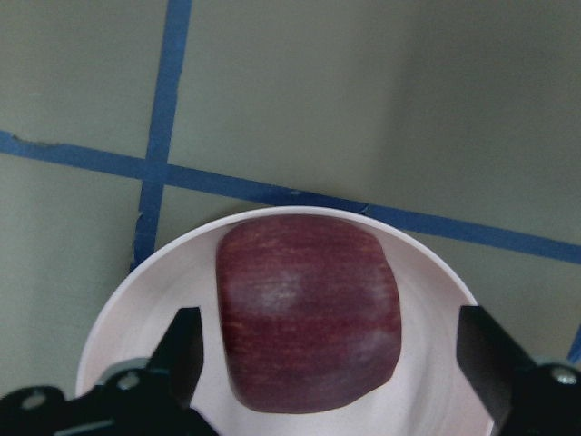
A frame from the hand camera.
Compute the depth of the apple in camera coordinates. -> 0.134 m.
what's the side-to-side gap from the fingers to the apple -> 0.007 m to the left.
